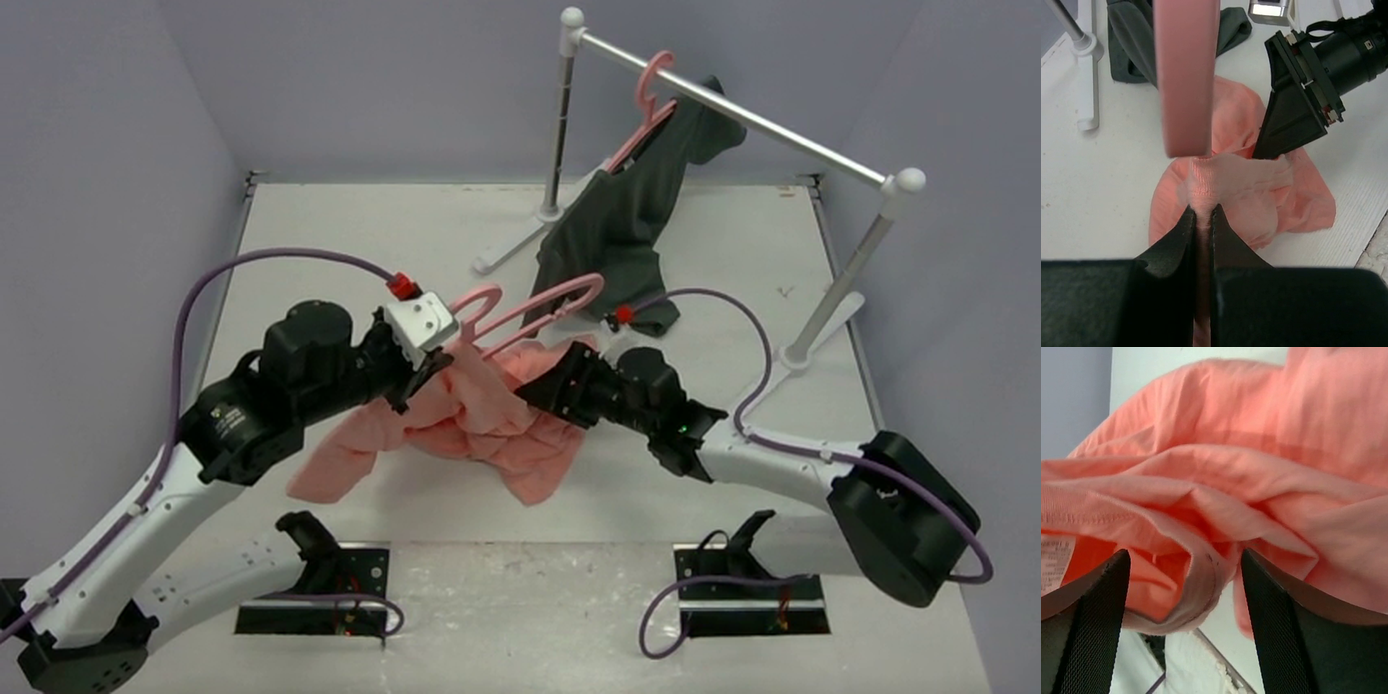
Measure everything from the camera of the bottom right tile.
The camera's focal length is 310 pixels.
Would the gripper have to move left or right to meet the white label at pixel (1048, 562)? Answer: left
